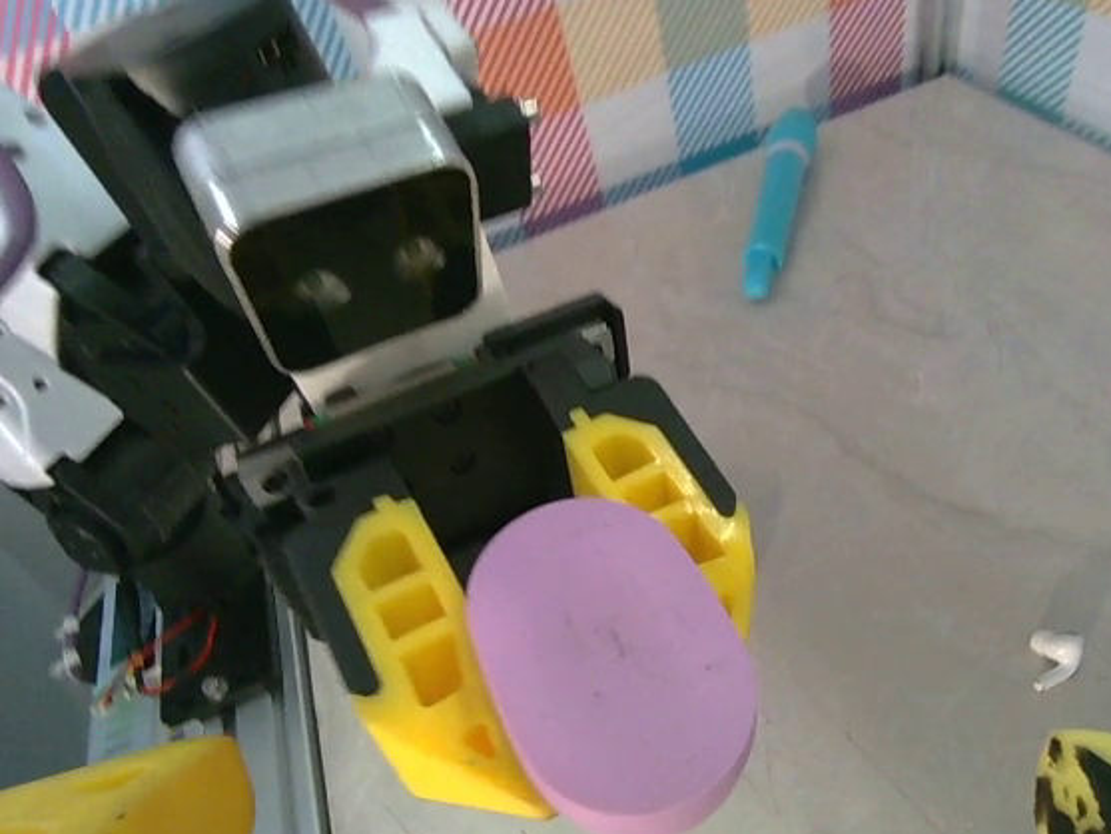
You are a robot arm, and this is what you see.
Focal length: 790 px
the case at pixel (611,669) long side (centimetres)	6
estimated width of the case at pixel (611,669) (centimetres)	4
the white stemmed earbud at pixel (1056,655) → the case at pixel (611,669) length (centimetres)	33
